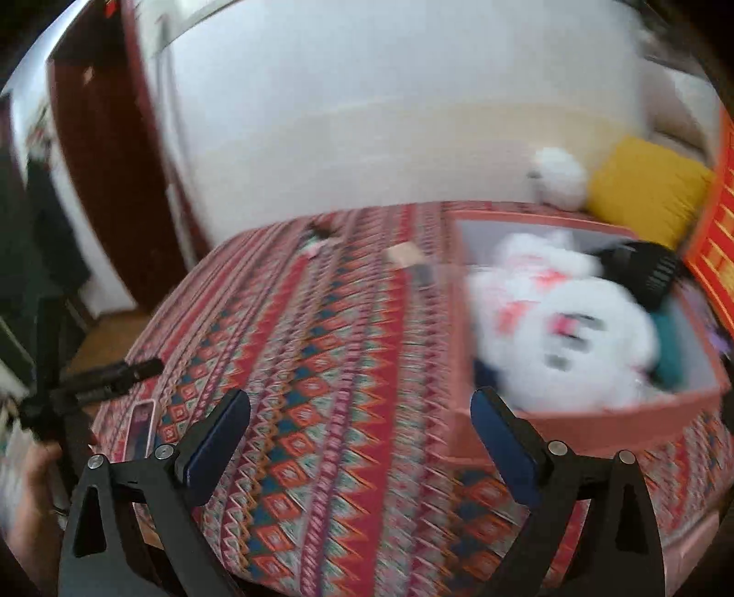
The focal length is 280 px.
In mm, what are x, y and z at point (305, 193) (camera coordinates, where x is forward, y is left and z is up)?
(853, 180, 391)

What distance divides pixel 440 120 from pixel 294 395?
2.518ft

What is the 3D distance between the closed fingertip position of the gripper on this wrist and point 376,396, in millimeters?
218

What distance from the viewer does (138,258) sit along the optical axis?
1317mm

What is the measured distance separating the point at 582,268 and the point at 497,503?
251mm

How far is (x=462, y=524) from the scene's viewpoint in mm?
207

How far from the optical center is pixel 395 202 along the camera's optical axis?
82.3cm

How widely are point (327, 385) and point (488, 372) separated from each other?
0.20 m

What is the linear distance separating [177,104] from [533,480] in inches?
49.02

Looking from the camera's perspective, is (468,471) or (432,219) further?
(432,219)

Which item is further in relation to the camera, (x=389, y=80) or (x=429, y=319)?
(x=389, y=80)

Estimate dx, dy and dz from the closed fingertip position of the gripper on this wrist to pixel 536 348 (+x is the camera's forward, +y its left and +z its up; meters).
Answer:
(0.069, -0.143, 0.008)

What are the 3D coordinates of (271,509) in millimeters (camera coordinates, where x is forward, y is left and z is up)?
(248, 99, -217)

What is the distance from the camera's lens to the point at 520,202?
720 millimetres

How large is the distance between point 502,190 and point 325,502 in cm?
87.3

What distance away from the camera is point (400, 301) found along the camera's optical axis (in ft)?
1.49

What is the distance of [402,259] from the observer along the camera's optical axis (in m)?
0.54

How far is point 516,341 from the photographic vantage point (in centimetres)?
21.6

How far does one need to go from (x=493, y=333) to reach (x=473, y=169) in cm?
66.6

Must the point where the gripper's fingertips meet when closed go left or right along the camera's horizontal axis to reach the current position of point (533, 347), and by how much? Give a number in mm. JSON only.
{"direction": "right", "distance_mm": 141}

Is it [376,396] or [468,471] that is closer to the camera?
[468,471]

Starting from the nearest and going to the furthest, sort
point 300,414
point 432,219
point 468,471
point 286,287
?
1. point 468,471
2. point 300,414
3. point 286,287
4. point 432,219

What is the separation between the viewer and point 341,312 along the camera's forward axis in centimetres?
46.3

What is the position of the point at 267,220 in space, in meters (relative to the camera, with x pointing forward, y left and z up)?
(0.940, 0.336, 0.334)

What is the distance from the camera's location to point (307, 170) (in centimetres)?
80.0

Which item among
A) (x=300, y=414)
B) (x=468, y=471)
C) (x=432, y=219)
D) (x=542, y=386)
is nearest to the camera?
(x=542, y=386)

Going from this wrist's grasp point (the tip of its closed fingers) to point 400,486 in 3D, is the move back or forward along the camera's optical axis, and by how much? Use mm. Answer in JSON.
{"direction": "forward", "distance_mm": 121}
